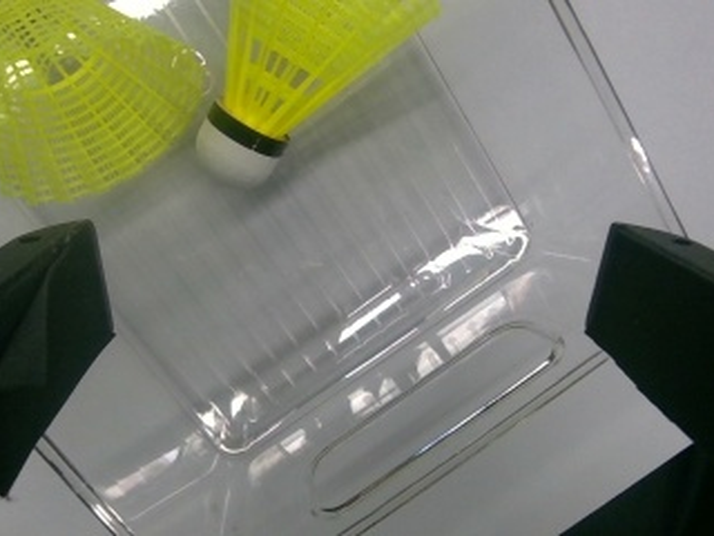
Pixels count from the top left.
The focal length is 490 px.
Which one is more distant from the lens: the spot at 139,228 or the spot at 587,128?
spot at 587,128
Which one is more distant from the lens: the spot at 416,61 or the spot at 614,494?
spot at 614,494
Which one is more distant from the lens: the spot at 661,418 or the spot at 496,202?
spot at 661,418
